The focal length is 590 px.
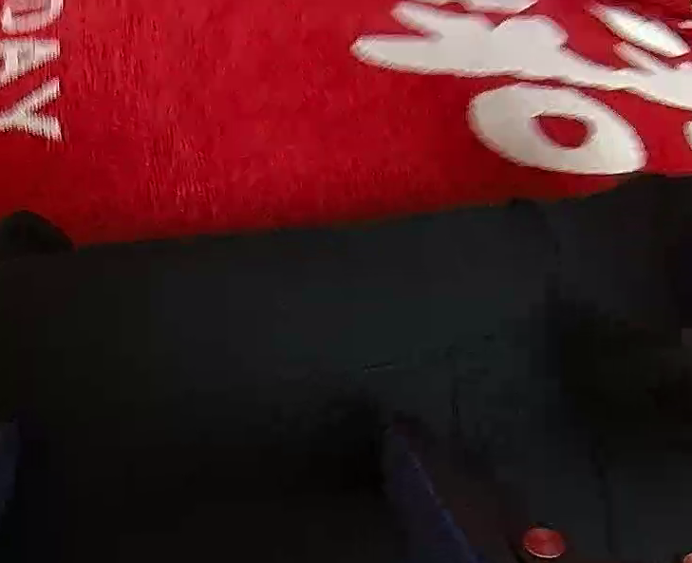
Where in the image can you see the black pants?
(290,377)

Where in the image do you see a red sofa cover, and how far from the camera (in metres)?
[245,76], 0.241 metres

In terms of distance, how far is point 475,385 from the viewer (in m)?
0.14

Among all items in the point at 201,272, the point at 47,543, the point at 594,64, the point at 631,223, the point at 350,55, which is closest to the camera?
the point at 47,543

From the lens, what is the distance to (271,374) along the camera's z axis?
0.406 ft

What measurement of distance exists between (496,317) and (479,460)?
0.114ft

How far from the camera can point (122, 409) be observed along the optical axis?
113 millimetres

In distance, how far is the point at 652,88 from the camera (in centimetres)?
35.6

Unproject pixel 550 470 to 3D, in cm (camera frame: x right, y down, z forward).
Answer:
(5.2, 4.5, 13.3)

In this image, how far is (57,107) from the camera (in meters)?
0.21

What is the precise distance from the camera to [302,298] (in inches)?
5.19

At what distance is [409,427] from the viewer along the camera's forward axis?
0.11 metres

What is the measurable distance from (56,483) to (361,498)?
0.06 m

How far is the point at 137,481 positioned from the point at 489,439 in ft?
0.26

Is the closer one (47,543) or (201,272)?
(47,543)

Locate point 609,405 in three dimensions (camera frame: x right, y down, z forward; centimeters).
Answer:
(7.1, 3.2, 14.1)

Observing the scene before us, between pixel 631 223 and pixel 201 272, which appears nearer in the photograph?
pixel 201 272

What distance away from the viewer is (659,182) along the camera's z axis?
0.564ft

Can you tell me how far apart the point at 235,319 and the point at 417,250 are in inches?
1.87
